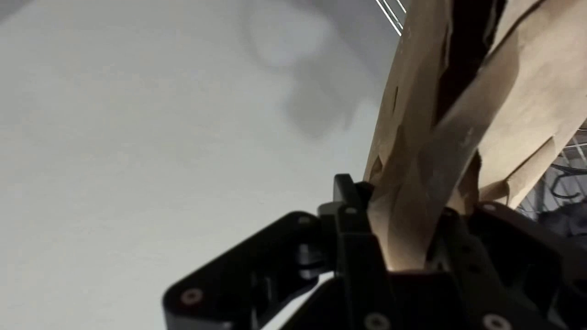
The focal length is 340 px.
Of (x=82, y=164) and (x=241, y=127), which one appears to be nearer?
(x=82, y=164)

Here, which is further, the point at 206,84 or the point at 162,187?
the point at 206,84

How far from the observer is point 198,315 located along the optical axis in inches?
3.15

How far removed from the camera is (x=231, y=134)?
0.553 m

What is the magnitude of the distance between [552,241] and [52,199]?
463 mm

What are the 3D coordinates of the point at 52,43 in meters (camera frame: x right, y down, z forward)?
(-0.302, -0.152, 0.418)

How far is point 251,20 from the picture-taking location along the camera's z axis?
0.617 meters

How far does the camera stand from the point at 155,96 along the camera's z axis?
48.8 cm

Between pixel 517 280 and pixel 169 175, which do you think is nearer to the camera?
pixel 517 280

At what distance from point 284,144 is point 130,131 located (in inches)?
10.12

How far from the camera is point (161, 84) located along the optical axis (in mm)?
496

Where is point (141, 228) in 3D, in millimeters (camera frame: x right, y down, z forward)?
(-204, 84, 447)

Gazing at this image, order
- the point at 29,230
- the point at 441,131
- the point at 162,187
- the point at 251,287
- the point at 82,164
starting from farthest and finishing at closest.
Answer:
the point at 162,187
the point at 82,164
the point at 29,230
the point at 441,131
the point at 251,287

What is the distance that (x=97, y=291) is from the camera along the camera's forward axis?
0.405 metres

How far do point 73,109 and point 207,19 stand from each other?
10.26 inches

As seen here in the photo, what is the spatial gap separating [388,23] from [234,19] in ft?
1.574

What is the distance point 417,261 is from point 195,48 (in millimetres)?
528

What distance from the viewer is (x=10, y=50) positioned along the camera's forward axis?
391mm

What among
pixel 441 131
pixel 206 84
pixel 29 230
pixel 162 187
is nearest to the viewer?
pixel 441 131

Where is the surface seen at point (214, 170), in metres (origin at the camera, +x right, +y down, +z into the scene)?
(-0.126, 0.008, 0.523)

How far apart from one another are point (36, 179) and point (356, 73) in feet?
2.059

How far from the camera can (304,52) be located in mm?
686

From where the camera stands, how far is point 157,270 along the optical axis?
450 mm
